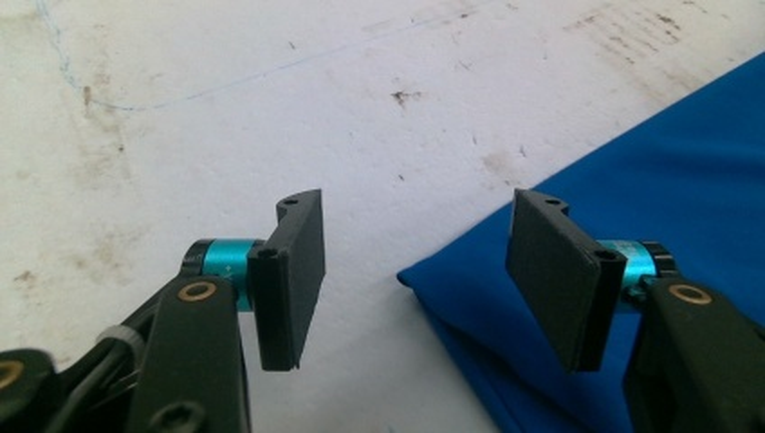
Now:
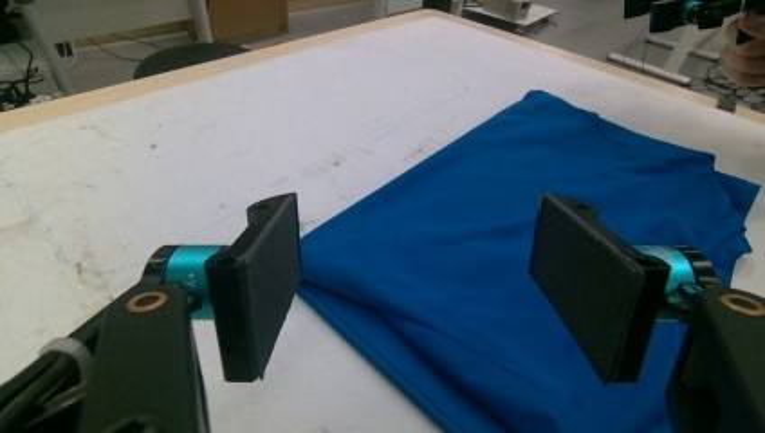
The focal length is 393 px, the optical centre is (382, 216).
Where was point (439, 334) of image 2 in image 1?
hidden
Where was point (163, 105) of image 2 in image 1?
out of view
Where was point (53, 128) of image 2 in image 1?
out of view
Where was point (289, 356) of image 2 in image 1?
[355, 297]
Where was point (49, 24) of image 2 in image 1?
out of view
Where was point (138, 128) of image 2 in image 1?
out of view
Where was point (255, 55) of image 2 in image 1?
out of view
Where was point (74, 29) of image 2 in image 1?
out of view
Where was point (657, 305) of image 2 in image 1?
on the gripper
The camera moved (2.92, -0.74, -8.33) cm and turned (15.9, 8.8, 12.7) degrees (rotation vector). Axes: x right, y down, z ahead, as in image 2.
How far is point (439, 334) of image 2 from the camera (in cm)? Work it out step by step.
In image 1: hidden, so can't triangulate
Depth by eye ≈ 20.1 cm
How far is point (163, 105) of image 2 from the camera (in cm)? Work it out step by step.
In image 1: out of view, so can't triangulate
Depth by eye ≈ 36.7 cm
